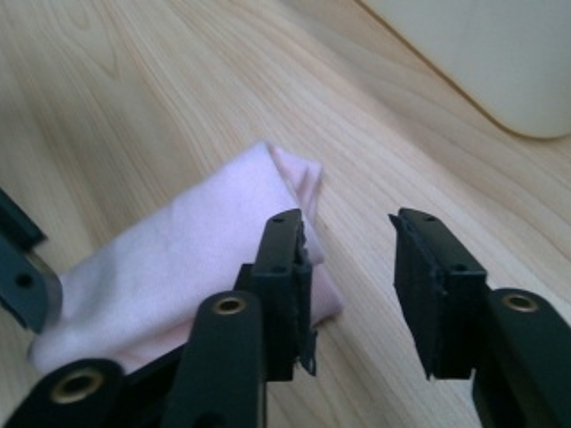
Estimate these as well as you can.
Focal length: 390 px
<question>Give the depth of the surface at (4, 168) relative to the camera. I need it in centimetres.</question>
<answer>Estimated at 17.9 centimetres.</answer>
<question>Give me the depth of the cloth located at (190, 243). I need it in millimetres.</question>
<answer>102 millimetres, roughly.</answer>
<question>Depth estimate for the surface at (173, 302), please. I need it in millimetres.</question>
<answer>That's 93 millimetres.</answer>
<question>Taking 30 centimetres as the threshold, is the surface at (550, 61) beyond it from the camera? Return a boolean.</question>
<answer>False</answer>
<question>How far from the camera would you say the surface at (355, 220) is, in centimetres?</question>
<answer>It's roughly 15.4 centimetres from the lens.</answer>
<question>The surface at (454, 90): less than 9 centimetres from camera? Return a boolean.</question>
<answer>False</answer>
